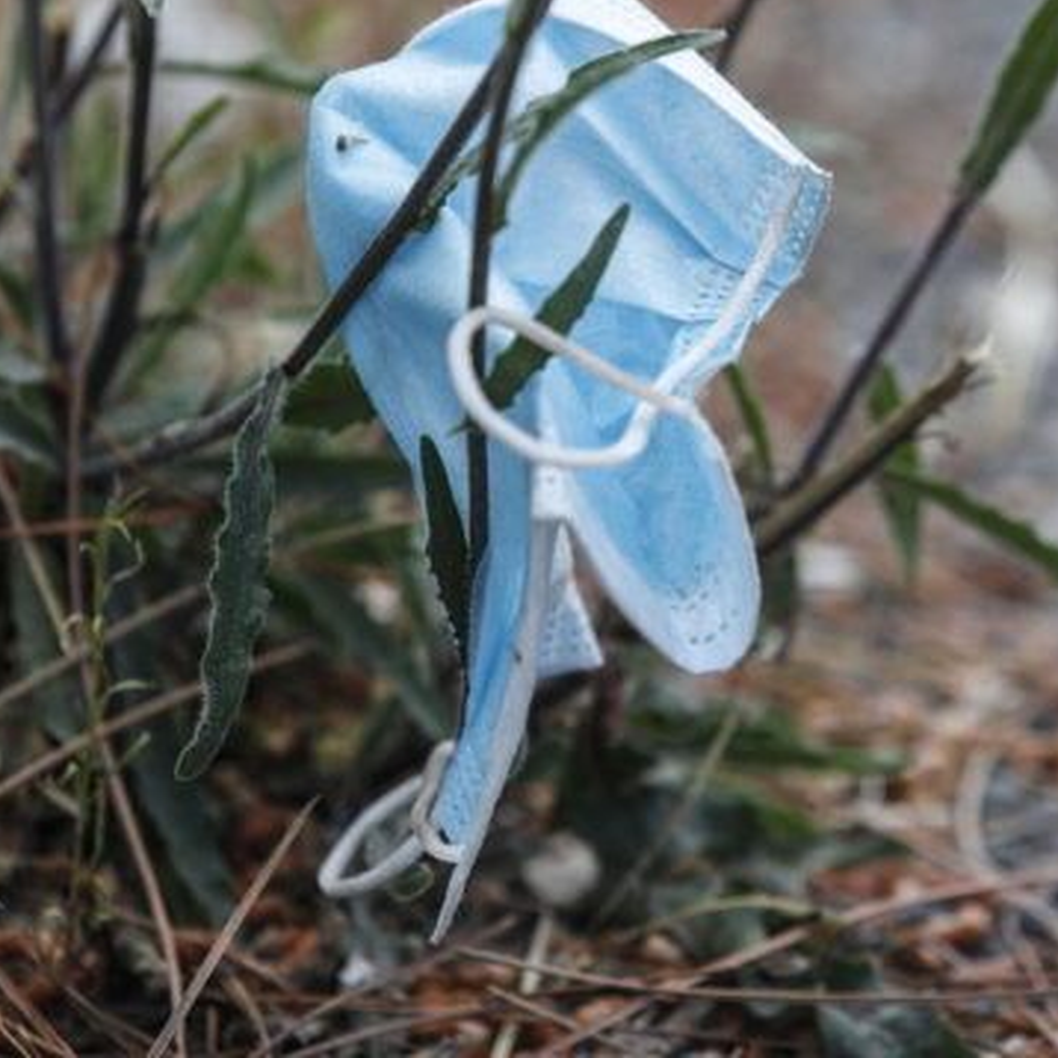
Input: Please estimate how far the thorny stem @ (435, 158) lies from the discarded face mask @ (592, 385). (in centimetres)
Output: Straight line: 5.3 centimeters.
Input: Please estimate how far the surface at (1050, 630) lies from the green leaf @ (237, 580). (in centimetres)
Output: Straight line: 42.4 centimeters.
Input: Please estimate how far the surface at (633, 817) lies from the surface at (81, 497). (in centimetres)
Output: Straight line: 13.5 centimeters.
